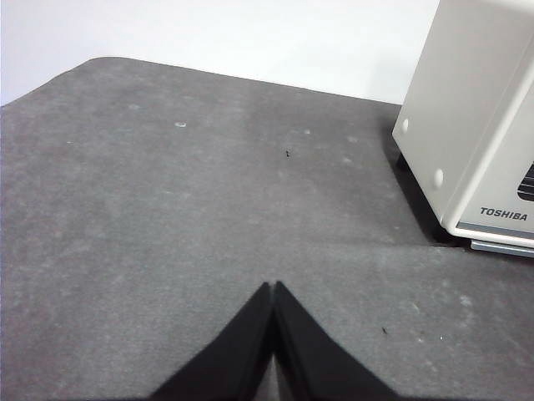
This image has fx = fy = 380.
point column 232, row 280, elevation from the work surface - 0.000 meters
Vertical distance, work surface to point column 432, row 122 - 0.089 meters
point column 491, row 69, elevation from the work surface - 0.157 meters
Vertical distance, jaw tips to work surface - 0.119 meters
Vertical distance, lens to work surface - 0.211 meters
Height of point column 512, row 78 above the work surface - 0.160 meters
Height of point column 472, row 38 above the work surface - 0.171 meters
